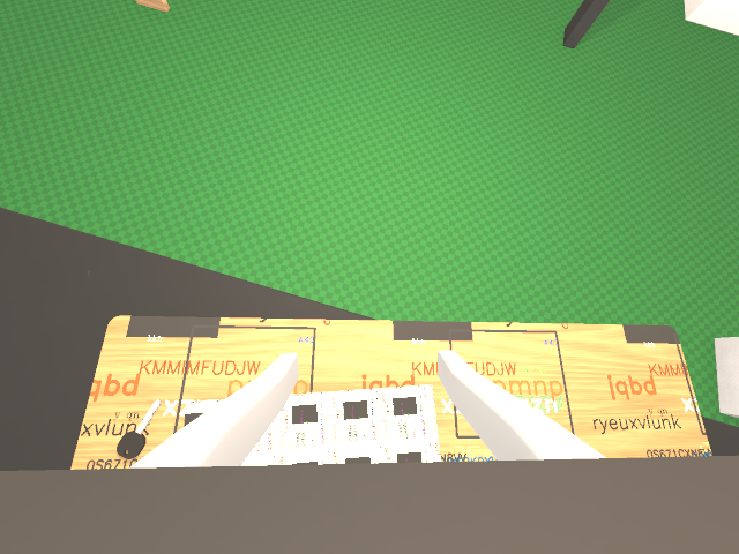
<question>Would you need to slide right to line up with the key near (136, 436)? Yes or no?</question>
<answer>no</answer>
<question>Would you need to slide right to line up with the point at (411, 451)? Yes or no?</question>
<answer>yes</answer>
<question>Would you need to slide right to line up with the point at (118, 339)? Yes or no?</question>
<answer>no</answer>
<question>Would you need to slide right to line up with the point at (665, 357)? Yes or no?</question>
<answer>yes</answer>
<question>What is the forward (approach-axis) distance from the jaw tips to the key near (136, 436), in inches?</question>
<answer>5.8 in along the approach axis.</answer>
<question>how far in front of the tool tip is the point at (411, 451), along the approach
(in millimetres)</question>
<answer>149 mm from the fingertips.</answer>
